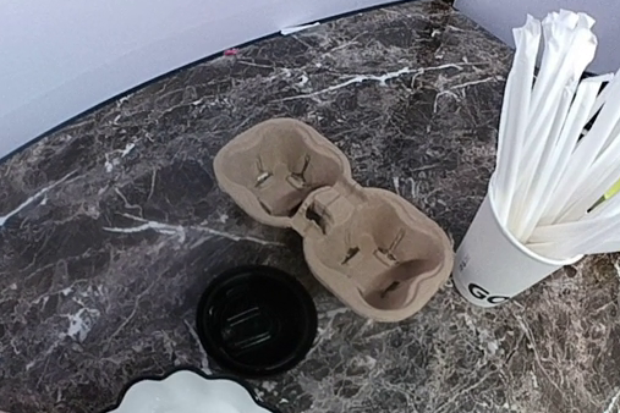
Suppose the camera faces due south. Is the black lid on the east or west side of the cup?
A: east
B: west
A: east
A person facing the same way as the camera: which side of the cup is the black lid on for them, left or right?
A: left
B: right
A: left
